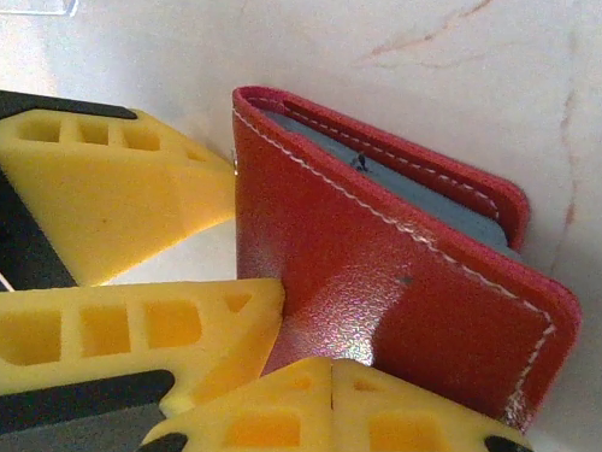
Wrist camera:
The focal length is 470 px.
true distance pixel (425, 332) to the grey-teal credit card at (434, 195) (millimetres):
23
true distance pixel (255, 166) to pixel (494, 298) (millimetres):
58
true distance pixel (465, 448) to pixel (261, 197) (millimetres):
64
